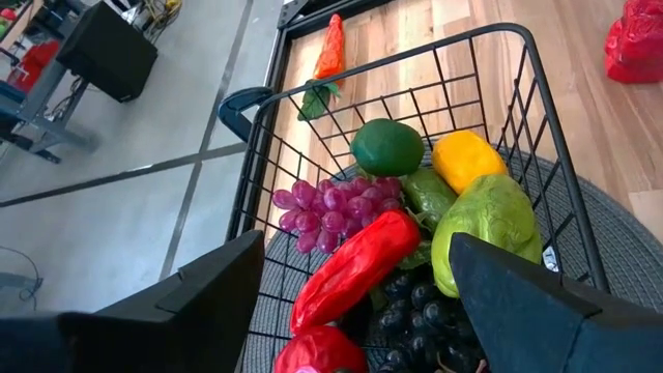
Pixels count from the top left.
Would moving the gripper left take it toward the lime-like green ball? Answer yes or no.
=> no
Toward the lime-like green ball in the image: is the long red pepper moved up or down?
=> up
